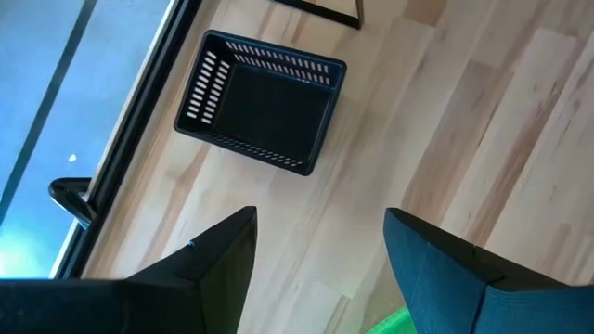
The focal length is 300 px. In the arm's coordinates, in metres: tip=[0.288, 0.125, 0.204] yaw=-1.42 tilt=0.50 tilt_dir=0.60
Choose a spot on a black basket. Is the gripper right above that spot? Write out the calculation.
Black basket: pixel (263, 89)
Where the gripper would land: (357, 207)
Offset right in the image ≈ -0.107 m
Offset up in the image ≈ 0.138 m
Image right, in the arm's axes = (cos(yaw), sin(yaw)) = (cos(-1.42), sin(-1.42)) = (0.150, -0.989)
Image up, in the arm's axes = (-sin(yaw), cos(yaw)) = (0.989, 0.150)
Move = offset right × image right + offset up × image up = -0.107 × (0.150, -0.989) + 0.138 × (0.989, 0.150) = (0.120, 0.127) m
New position = tip + move = (0.288, 0.125) + (0.120, 0.127) = (0.408, 0.252) m
Length of the move = √(0.120² + 0.127²) = 0.175 m
Lined up (within 0.02 m)? 0.175 ≥ 0.02, so no
